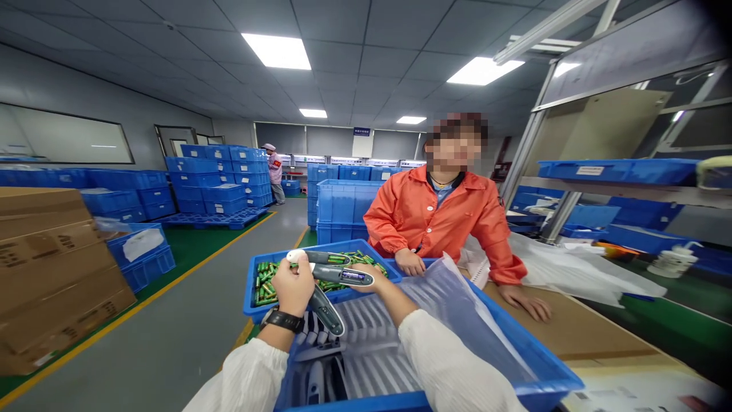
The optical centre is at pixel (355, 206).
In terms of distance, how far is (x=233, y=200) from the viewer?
3.05 m

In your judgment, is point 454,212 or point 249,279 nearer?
point 249,279

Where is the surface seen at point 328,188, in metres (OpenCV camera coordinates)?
(-0.141, -0.123, 0.938)

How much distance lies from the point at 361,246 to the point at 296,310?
0.38 m

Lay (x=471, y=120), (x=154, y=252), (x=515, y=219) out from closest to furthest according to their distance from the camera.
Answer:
(x=471, y=120) < (x=515, y=219) < (x=154, y=252)

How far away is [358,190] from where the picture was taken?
3.089 ft

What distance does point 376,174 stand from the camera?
86.14 inches

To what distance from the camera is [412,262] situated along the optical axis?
620mm

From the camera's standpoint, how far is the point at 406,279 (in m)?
0.67

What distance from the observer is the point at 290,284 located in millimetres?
334

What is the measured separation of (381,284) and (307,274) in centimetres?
15.8

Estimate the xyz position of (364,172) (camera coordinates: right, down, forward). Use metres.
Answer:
(0.114, -0.568, 2.244)

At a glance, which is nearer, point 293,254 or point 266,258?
point 293,254

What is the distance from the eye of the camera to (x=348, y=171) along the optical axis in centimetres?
224.0

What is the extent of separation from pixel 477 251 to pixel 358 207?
0.65 meters

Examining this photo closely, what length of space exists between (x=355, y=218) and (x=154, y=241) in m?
1.80

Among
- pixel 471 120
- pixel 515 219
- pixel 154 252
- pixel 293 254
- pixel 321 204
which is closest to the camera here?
pixel 293 254

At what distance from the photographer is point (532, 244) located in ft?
3.24

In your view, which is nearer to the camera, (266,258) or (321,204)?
(266,258)

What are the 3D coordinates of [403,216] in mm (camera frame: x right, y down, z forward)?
(199, 57, 730)

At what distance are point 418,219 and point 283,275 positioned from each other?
1.665 ft

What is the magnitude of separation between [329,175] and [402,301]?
201.6 cm

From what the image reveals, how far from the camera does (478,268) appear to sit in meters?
0.75
